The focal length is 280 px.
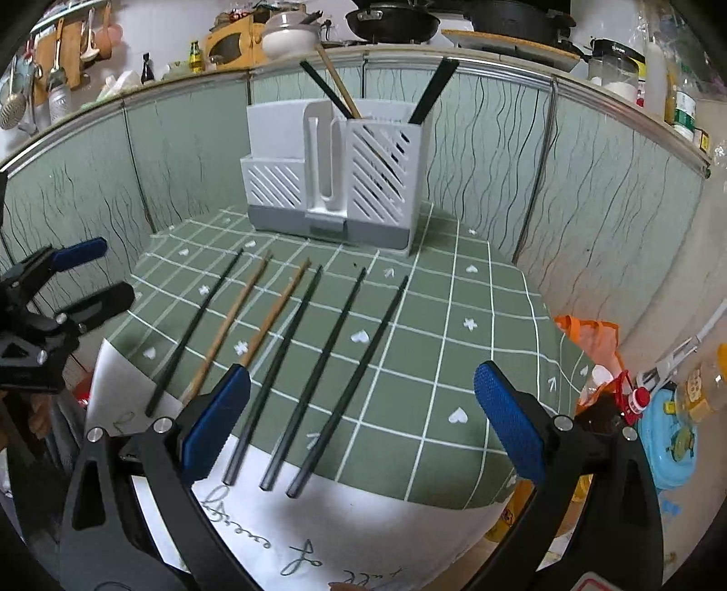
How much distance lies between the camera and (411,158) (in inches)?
10.36

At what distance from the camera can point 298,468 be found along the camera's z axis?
0.528 ft

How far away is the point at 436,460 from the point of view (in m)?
0.16

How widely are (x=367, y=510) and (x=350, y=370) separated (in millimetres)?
114

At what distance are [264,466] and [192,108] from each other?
908mm

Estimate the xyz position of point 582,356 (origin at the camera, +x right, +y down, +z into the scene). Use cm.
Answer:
(26.7, 7.9, 25.1)

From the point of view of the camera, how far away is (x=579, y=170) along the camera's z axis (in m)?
0.41

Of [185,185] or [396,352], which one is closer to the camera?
[396,352]

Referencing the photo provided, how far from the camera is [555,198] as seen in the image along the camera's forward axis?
0.47 metres

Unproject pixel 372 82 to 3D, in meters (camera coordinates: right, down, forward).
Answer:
(0.030, -0.512, 0.549)

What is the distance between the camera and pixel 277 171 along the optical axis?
323 millimetres

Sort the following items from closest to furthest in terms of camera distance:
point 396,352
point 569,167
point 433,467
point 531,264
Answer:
point 433,467
point 396,352
point 569,167
point 531,264

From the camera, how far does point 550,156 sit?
432 millimetres

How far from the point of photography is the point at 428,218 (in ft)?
1.40

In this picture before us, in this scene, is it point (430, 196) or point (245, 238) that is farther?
point (430, 196)

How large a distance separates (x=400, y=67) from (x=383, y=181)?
0.45 metres

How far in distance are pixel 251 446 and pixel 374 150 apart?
298 millimetres
